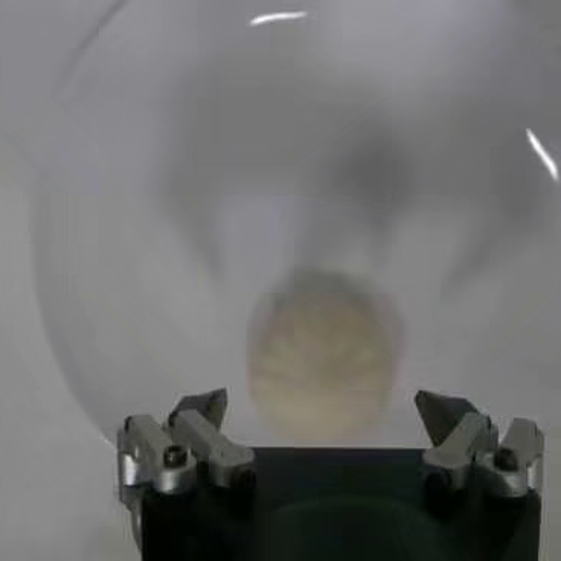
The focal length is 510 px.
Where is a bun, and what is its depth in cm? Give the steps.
Location: (322, 349)
Edges: (247, 352), (395, 359)
Size in pixels = √((395 - 247)² + (359 - 352)²) = 148 px
Real size ≈ 9.1 cm
Distance = focal length × real size / size in pixels = 510 × 9.1 / 148 = 31.4 cm
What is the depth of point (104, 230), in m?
0.280
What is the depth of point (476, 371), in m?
0.318
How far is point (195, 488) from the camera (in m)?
0.145
